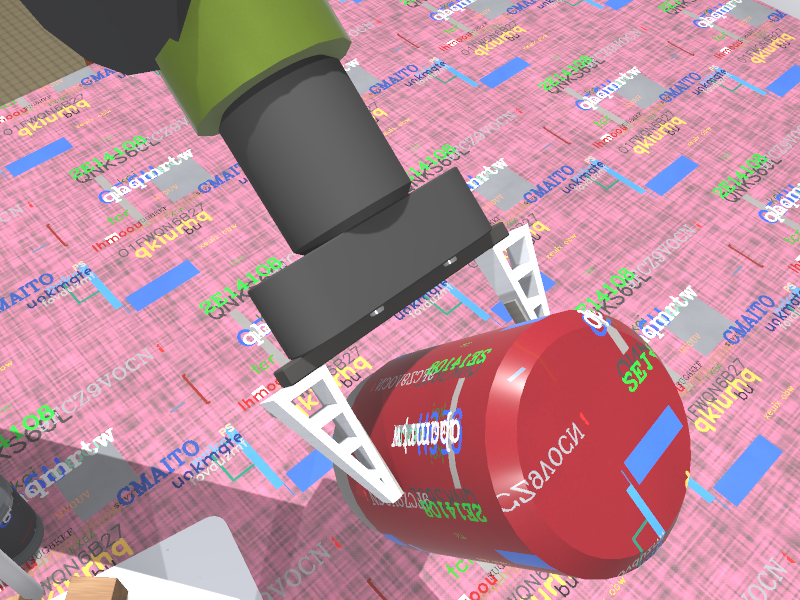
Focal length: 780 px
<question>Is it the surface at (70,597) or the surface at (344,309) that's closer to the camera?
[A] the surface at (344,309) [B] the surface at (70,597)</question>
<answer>A</answer>
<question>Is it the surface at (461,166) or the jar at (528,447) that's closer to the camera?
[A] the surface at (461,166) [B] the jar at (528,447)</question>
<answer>B</answer>
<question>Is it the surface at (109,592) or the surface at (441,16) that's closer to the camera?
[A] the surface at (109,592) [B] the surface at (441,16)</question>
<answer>A</answer>
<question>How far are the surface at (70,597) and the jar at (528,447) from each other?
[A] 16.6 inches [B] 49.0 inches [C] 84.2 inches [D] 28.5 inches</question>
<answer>A</answer>
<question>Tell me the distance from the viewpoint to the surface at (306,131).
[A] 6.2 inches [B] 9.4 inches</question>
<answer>B</answer>
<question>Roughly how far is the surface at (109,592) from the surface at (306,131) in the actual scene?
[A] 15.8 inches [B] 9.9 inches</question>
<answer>A</answer>
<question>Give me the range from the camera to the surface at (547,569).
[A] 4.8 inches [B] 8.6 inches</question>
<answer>B</answer>
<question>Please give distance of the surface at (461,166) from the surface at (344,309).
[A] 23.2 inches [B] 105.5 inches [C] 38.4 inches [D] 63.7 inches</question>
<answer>A</answer>
